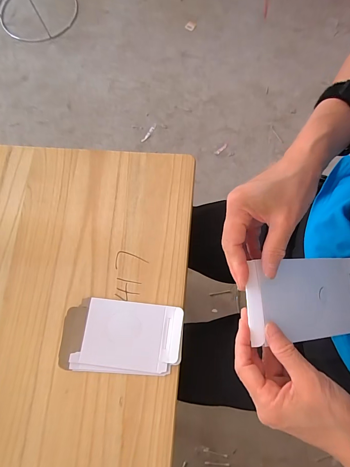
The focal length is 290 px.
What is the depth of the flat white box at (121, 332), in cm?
45.3
